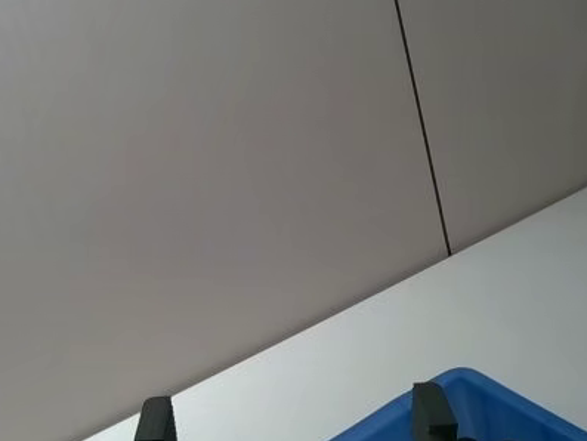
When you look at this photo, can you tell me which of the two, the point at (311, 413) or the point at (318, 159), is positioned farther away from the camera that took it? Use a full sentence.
Measured from the camera, the farther of the point at (311, 413) and the point at (318, 159) is the point at (318, 159).
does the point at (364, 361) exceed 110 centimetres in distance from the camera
No
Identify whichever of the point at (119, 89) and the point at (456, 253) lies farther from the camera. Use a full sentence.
For the point at (119, 89) versus the point at (456, 253), the deeper object is the point at (456, 253).
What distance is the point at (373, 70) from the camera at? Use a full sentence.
The z-distance from the camera to the point at (373, 70) is 60.5 centimetres.
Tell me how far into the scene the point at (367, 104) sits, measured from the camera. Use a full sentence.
Looking through the camera, the point at (367, 104) is about 60.9 centimetres away.
